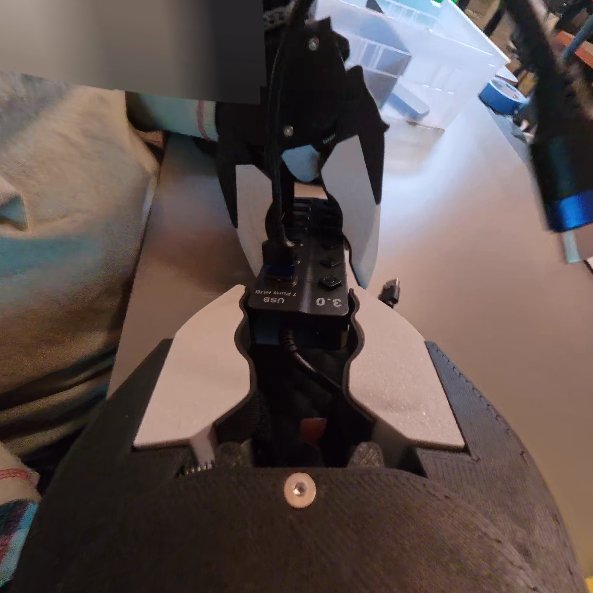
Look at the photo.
**Question:** Which one is more in the foreground, the table at pixel (464, 262) or the point at (420, 3)? Use a full sentence.
**Answer:** In the comparison between the table at pixel (464, 262) and the point at (420, 3), the closer to the camera is the table at pixel (464, 262).

**Question:** which is nearer, the point at (550, 440) or the point at (483, 81)
Use a full sentence.
**Answer:** Checking the point at (550, 440) against the point at (483, 81), the one with less depth is the point at (550, 440).

**Question:** Report the depth value at the point at (239, 416). Round it. Use a full sentence.
**Answer:** The point at (239, 416) lies at roughly 3 inches from the camera.

**Question:** Report the point-to-point distance between the point at (581, 300) and the table at pixel (464, 262). Round it. Use a full sentence.
**Answer:** The distance separating the point at (581, 300) and the table at pixel (464, 262) is roughly 7 inches.

**Question:** Give me the range from the camera to the point at (385, 367). Round it. Use a full sentence.
**Answer:** The distance from the camera to the point at (385, 367) is 3 inches.

**Question:** Who is nearer to the camera, the point at (207, 583) or the point at (581, 300)? Use a full sentence.
**Answer:** Of the point at (207, 583) and the point at (581, 300), the camera is closer to the point at (207, 583).

**Question:** Between the point at (239, 416) and the point at (550, 440), how far is it? Round it. Use a full sentence.
**Answer:** The vector from the point at (550, 440) to the point at (239, 416) has a length of 11 inches.

